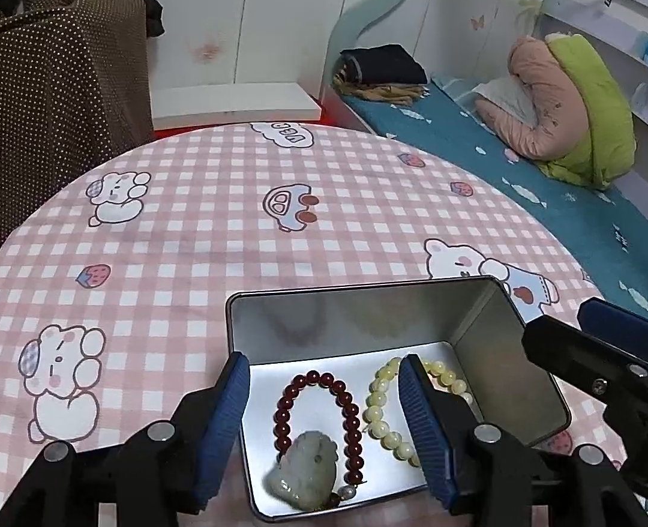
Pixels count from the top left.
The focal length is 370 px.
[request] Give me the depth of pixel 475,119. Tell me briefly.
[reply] The camera is separated from pixel 475,119 by 139.5 cm.
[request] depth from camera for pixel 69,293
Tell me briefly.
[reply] The depth of pixel 69,293 is 21.0 cm.
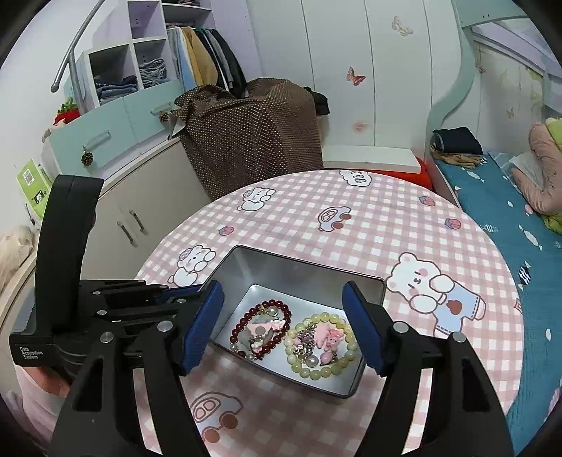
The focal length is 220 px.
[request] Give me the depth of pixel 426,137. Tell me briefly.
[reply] The camera is separated from pixel 426,137 by 111.3 cm.
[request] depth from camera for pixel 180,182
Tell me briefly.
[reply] The depth of pixel 180,182 is 91.3 cm.
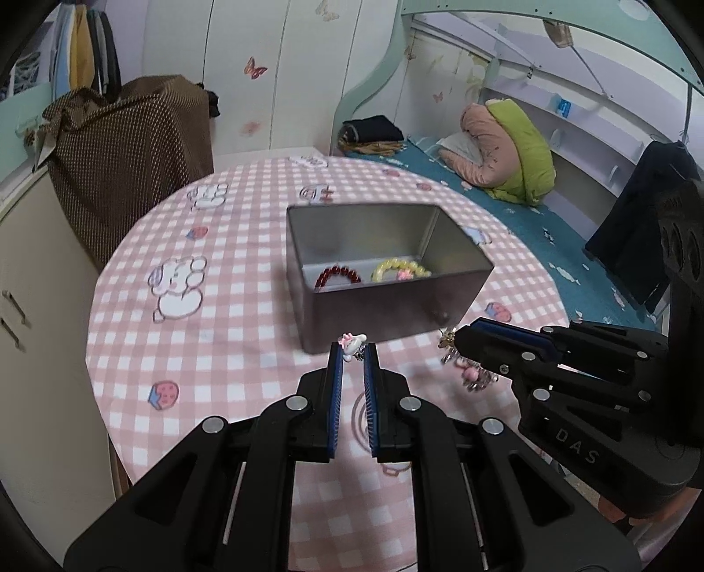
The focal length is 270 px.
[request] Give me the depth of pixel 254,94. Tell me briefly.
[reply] The camera is separated from pixel 254,94 by 110.7 cm.
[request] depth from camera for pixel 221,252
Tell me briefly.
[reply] The depth of pixel 221,252 is 25.1 cm.
